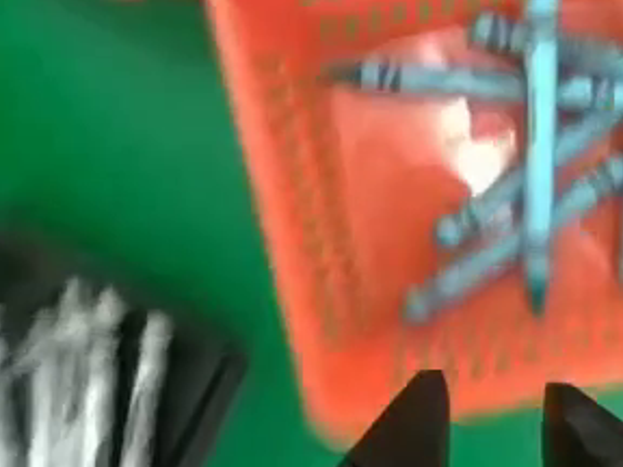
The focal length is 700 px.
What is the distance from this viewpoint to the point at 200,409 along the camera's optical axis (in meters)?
0.225

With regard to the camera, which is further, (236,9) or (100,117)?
(100,117)

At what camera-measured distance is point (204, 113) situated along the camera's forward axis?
22.4 cm

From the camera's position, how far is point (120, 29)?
0.227m

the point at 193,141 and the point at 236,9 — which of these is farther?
the point at 193,141

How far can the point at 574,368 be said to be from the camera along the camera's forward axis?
16.4cm

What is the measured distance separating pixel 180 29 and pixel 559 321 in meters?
0.142

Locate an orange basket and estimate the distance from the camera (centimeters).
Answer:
[585, 141], 19.6 centimeters

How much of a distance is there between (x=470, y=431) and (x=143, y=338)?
106 mm

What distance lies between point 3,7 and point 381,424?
20.0 cm

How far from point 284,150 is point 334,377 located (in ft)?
0.192

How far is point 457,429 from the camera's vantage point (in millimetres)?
213

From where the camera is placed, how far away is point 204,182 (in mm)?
225

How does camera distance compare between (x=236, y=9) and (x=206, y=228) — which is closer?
(x=236, y=9)

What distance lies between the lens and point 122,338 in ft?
0.758

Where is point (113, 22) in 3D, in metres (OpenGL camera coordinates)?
(-0.057, 0.062, -0.227)

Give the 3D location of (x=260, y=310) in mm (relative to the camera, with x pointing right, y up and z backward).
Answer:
(-15, -24, -223)

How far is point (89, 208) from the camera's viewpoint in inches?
9.12
